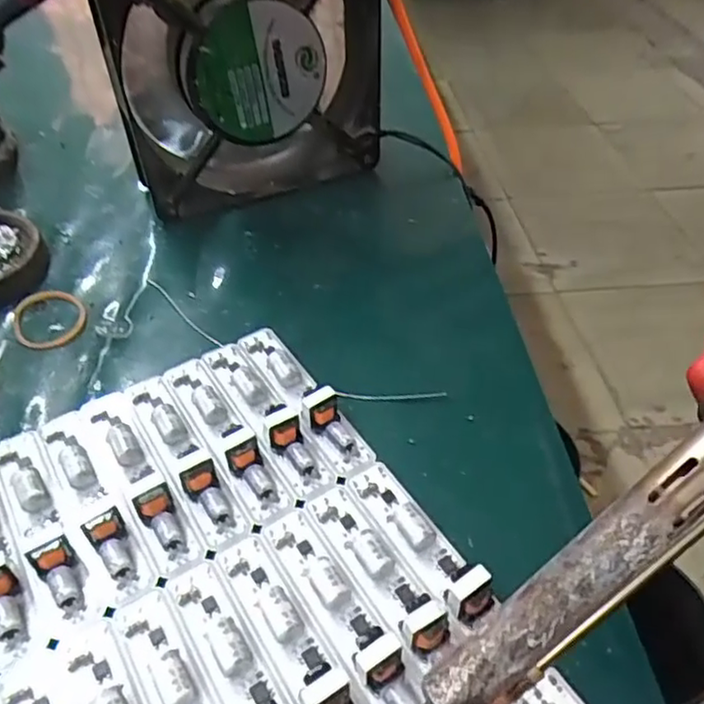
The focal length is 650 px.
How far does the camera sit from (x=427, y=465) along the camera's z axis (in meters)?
0.213

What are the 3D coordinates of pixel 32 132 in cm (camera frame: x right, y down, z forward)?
(-19.3, -13.3, 39.2)

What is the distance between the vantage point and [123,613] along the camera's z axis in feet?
0.583

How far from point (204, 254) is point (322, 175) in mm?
83

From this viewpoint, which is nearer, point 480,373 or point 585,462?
point 480,373

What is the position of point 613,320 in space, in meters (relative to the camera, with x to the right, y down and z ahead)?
(0.561, -0.067, 1.379)

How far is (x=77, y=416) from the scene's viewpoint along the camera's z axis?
0.741 feet

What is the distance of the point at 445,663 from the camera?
0.457 ft

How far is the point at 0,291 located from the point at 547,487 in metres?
0.232

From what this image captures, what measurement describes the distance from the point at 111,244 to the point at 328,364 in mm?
134

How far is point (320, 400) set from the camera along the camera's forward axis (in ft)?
0.701

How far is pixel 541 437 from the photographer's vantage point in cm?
22.0

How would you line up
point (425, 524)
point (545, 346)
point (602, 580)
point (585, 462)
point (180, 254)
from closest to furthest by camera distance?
point (602, 580) < point (425, 524) < point (180, 254) < point (585, 462) < point (545, 346)

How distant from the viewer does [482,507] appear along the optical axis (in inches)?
7.89

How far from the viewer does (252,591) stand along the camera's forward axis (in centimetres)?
18.2

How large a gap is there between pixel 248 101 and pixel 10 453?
0.595 ft

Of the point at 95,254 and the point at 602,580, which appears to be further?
the point at 95,254

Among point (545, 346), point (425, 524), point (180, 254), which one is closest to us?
point (425, 524)

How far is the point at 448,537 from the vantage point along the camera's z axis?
19.3 centimetres

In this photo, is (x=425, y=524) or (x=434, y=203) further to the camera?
(x=434, y=203)

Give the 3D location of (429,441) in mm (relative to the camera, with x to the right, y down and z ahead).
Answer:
(26, 30, 220)

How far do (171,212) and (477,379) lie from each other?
172 mm

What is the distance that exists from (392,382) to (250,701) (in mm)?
115
